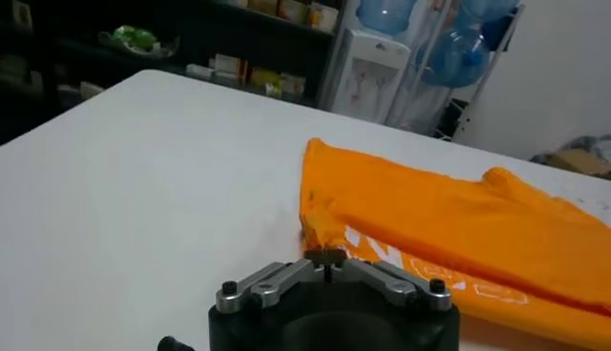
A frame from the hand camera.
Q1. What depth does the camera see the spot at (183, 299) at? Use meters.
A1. About 0.223 meters

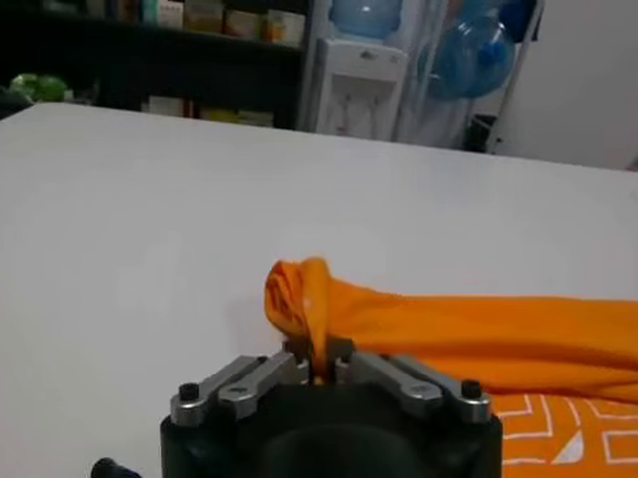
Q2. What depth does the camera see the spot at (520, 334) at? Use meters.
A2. About 0.268 meters

